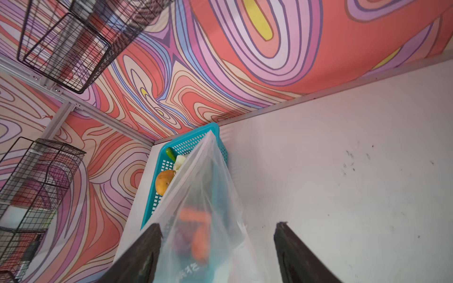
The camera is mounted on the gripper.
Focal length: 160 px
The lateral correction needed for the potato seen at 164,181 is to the left.
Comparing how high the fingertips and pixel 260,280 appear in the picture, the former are higher.
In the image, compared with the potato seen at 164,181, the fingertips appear lower.
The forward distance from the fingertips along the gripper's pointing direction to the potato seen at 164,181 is 12.1 in.
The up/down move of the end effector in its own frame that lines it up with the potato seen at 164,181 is 8.7 in down.
